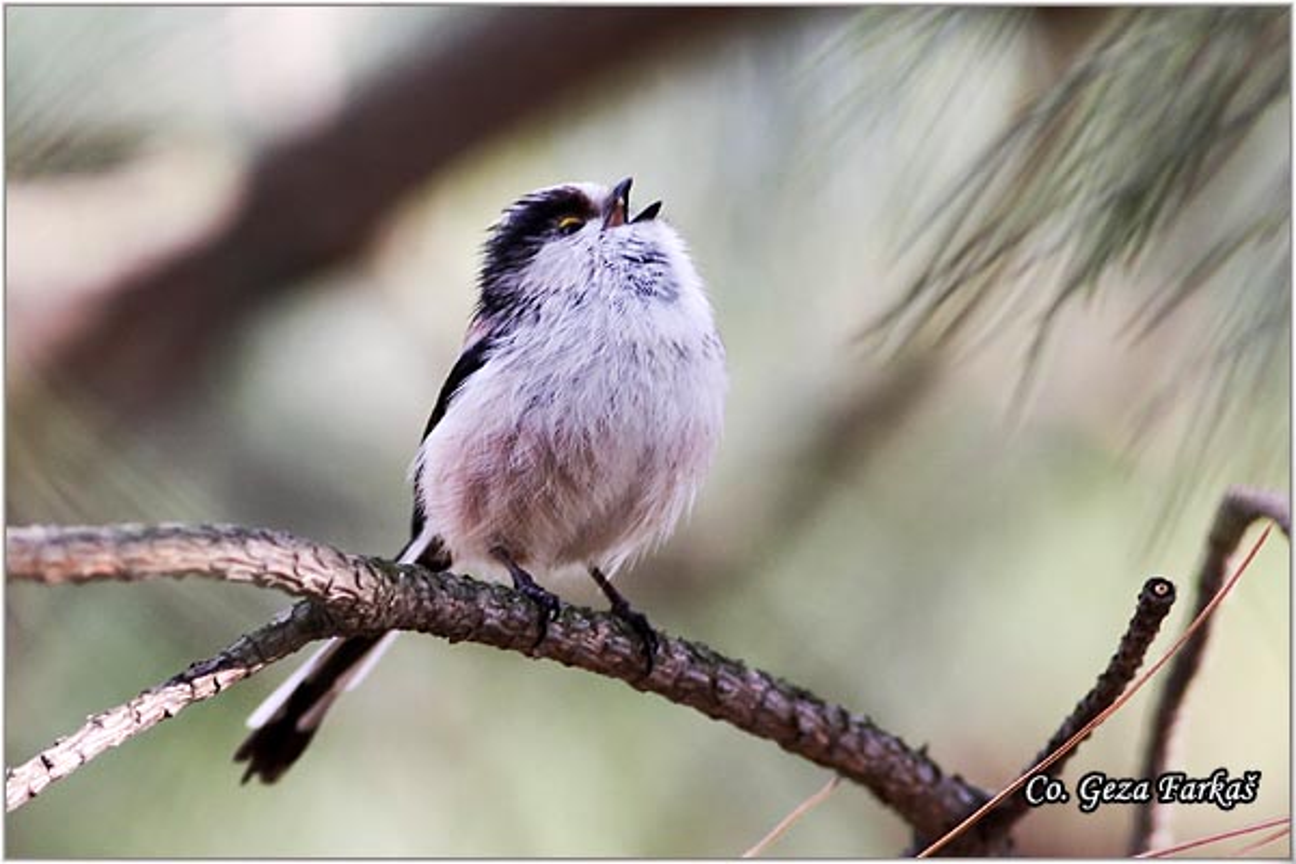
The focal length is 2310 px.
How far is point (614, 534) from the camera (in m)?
0.439
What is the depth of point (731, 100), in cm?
44.9
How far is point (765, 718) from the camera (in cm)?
38.8
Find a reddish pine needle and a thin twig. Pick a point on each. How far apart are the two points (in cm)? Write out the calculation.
Reddish pine needle: pixel (1109, 711), depth ~ 36.2 cm
Thin twig: pixel (1195, 649), depth ~ 38.3 cm
Gap across the image ~ 2.0 cm
Depth gap = 38.3 - 36.2 = 2.1 cm
Straight-line distance = sqrt(gap across the image**2 + depth gap**2) = sqrt(2.0**2 + 2.1**2) = 2.9 cm
